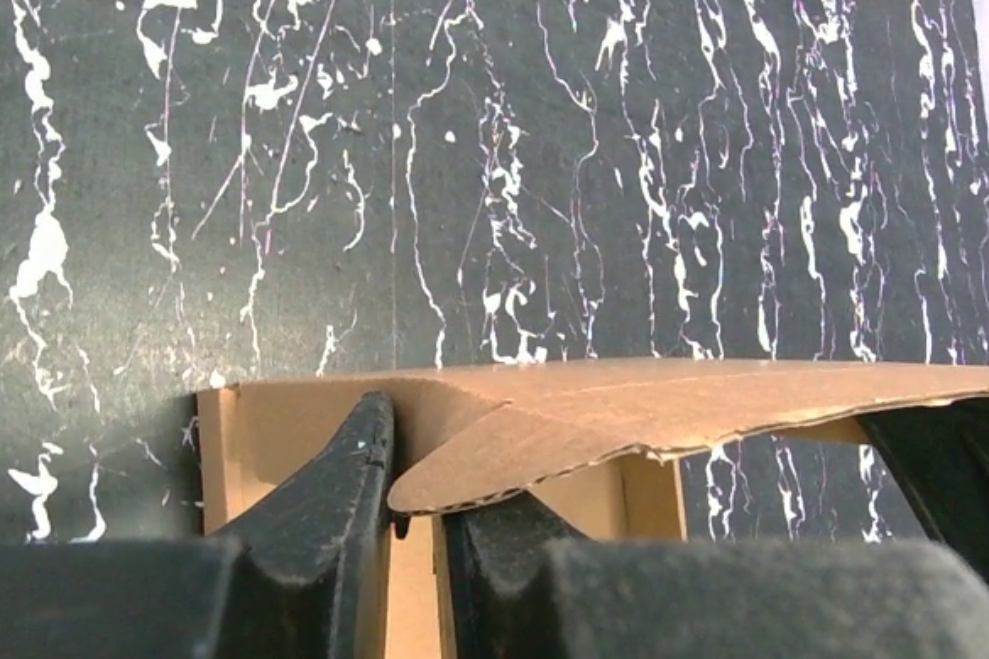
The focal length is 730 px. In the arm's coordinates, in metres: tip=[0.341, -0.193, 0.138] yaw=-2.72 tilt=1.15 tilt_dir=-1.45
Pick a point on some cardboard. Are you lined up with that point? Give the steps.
Cardboard: at (469, 458)
Where the gripper would land if lowered straight down: (228, 434)
Gap right in the image ≈ -0.015 m, ignoring height (the point only appears right of the landing spot because of the viewpoint)
Gap up in the image ≈ -0.009 m
Image right, in the arm's axes = (cos(yaw), sin(yaw)) = (cos(-2.72), sin(-2.72)) = (-0.912, -0.409)
Image up, in the arm's axes = (-sin(yaw), cos(yaw)) = (0.409, -0.912)
Move = gap right * image right + gap up * image up = -0.015 * (-0.912, -0.409) + (-0.009) * (0.409, -0.912) = (0.010, 0.014) m
New position = tip + move = (0.341, -0.193) + (0.010, 0.014) = (0.351, -0.179) m
Distance to move = sqrt(0.010^2 + 0.014^2) = 0.017 m
Lined up (within 0.02 m)? 0.017 < 0.02, so yes
